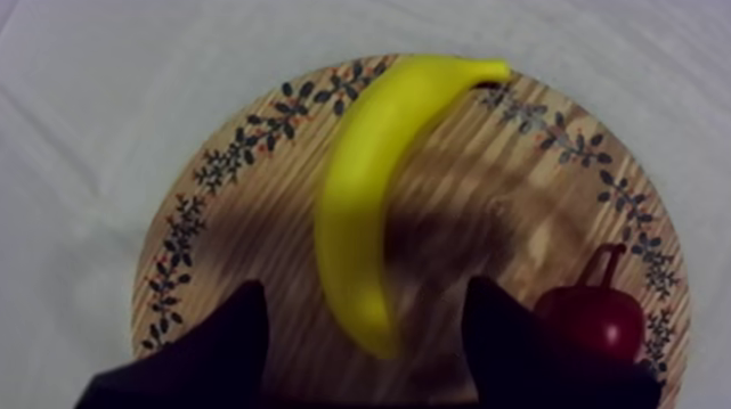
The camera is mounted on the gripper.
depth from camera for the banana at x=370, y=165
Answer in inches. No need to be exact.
Roughly 8 inches.
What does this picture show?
It shows a gripper's view of a yellow banana and a red fruit with a stem on a round, leaf-patterned wooden board.
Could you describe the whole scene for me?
A yellow banana lies across a round wooden-looking board with a border of dark leaves and little red dots. A shiny red fruit with a stem sits near the board's right edge, and two dark gripper fingers reach in from the bottom. The board rests on a pale, whitish surface.
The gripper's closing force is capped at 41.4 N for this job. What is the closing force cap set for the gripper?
41.4 N
